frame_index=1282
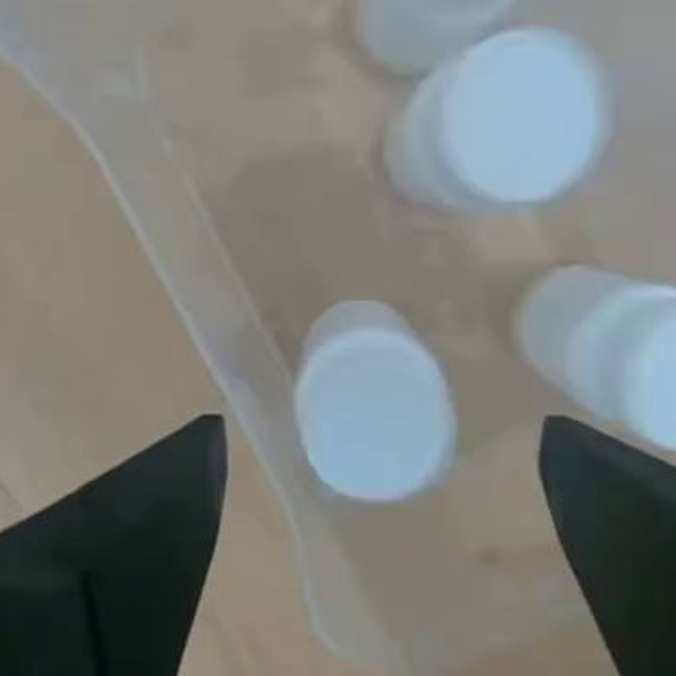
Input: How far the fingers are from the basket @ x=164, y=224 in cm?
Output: 13
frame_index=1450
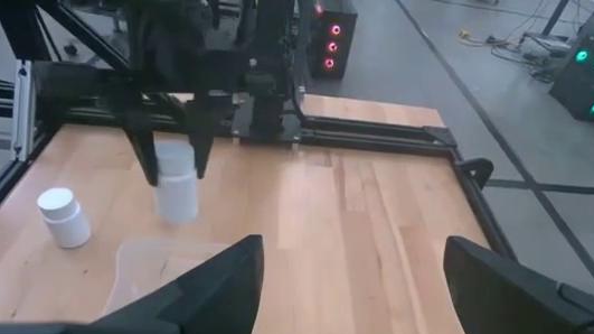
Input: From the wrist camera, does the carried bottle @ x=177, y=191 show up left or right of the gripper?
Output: left
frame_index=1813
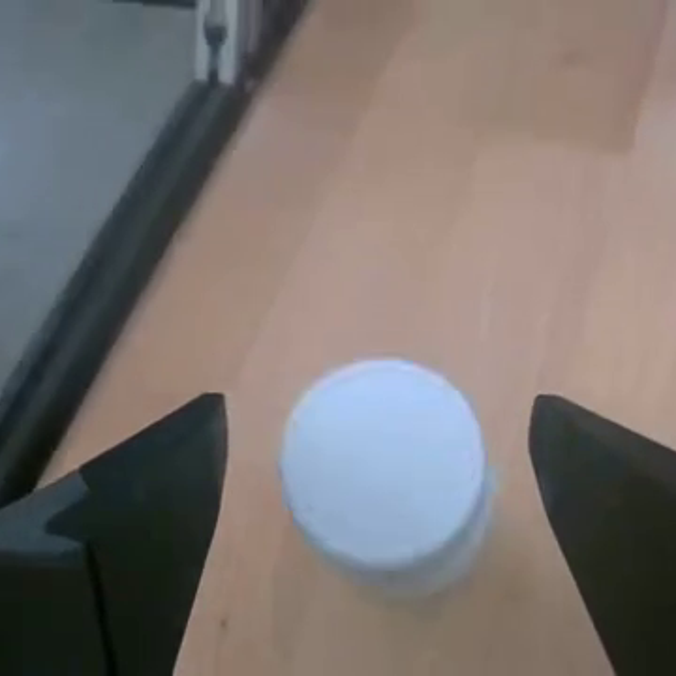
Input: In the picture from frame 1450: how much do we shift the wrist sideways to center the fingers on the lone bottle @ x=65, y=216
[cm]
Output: left 31
